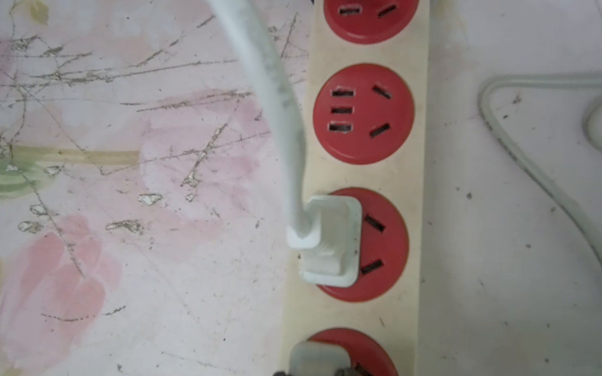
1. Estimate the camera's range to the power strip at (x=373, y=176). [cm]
11.2 cm
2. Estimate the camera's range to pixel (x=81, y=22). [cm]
20.1 cm
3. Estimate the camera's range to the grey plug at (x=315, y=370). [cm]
8.8 cm
